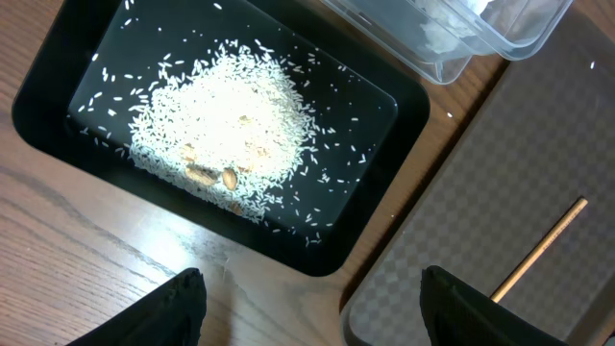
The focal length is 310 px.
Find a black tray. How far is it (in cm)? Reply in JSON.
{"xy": [389, 107], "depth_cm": 29.5}
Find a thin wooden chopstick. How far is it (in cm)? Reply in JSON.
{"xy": [569, 216], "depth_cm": 35.2}
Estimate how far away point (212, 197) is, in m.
0.280
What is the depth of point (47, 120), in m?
0.235
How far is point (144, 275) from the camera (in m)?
0.286
